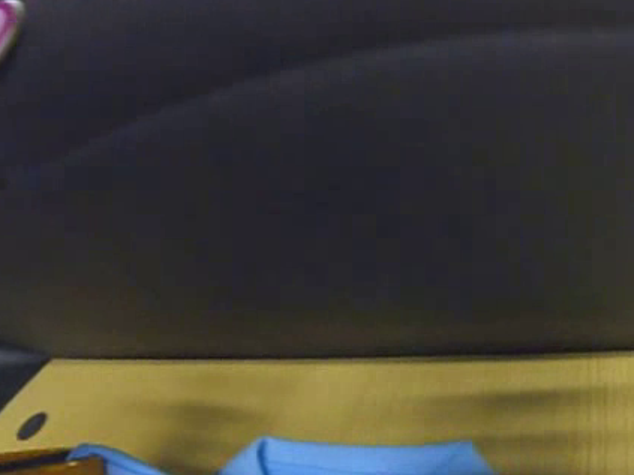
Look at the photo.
Q1. Roughly how far is the spot at pixel (x=427, y=268) from the spot at pixel (x=269, y=108) in the actual scene? (in cm)
A1. About 12.2 centimetres, straight-line.

Q2. please estimate depth for the spot at pixel (x=552, y=153)
(in cm)
A2. It's 17.7 centimetres away.

Q3. From where this photo was taken, how far away is the collar at (x=349, y=465)? (in cm)
A3. Somewhere near 25.9 centimetres.

